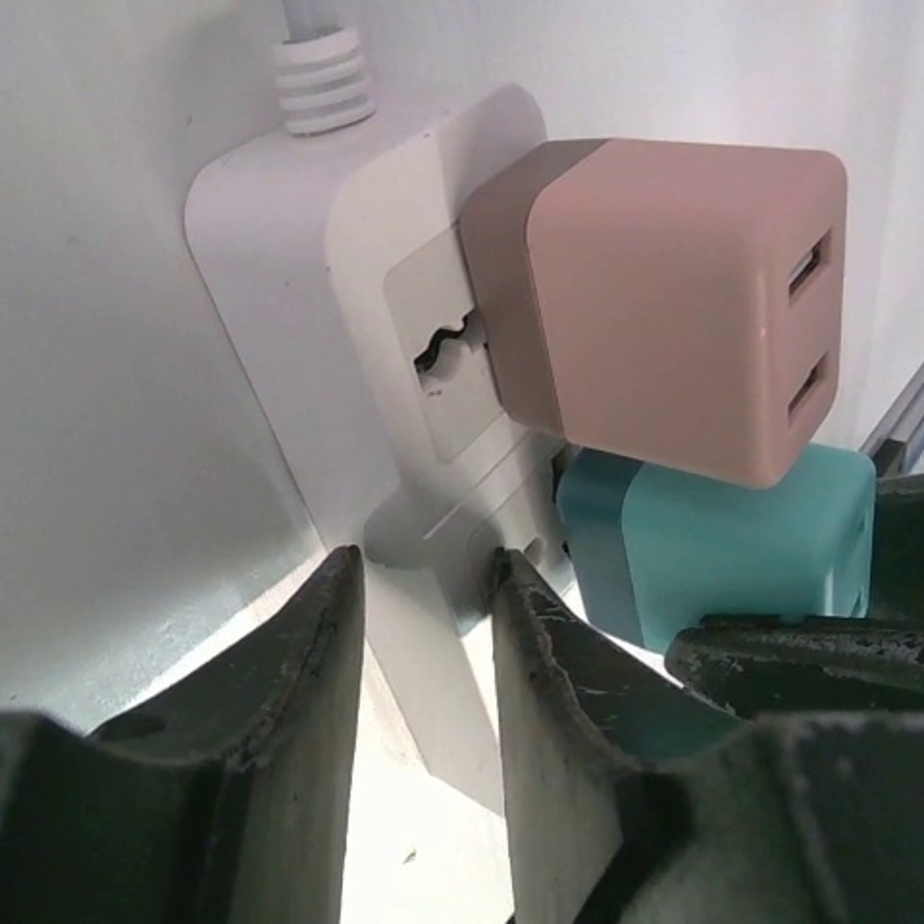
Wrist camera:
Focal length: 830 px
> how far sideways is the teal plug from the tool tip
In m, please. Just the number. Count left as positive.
-0.042
